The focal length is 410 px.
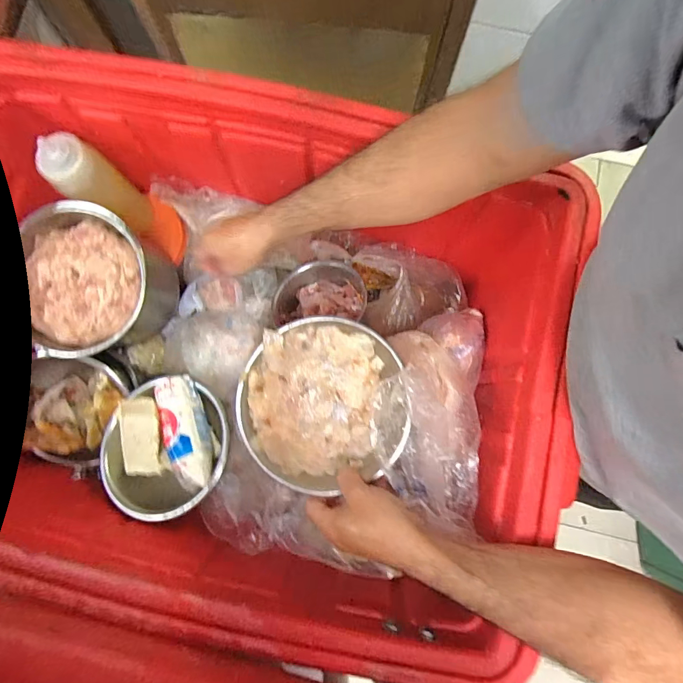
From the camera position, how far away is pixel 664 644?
25.4 centimetres

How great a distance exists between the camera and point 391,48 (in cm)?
97.1

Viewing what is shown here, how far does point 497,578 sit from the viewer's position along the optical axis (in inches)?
11.94

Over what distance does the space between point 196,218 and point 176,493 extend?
0.365 metres

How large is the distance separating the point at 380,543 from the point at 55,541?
297 mm

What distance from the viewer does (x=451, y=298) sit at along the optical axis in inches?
23.02

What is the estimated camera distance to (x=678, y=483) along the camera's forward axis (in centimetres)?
23.0

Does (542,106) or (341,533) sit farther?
(341,533)

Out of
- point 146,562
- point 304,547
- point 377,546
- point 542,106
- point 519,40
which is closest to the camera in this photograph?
point 542,106

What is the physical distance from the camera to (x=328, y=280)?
22.09 inches

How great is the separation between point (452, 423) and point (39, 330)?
1.576 feet

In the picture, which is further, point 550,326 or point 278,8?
point 278,8

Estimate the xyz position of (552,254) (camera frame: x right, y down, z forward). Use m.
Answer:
(0.208, -0.086, 0.404)

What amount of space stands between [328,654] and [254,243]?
14.52 inches

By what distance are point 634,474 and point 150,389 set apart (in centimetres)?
47.5

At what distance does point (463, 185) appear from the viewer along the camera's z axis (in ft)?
1.097

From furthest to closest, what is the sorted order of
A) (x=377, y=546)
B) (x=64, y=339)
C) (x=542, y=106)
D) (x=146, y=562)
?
(x=64, y=339) → (x=146, y=562) → (x=377, y=546) → (x=542, y=106)

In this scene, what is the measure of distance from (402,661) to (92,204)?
21.88 inches

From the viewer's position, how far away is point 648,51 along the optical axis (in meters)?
0.185

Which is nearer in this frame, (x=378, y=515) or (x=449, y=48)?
(x=378, y=515)

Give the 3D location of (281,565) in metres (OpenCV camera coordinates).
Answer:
(-0.061, 0.229, 0.417)

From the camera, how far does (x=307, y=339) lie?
42.9cm

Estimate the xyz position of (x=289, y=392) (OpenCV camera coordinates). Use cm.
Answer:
(-5.6, 5.5, 44.2)
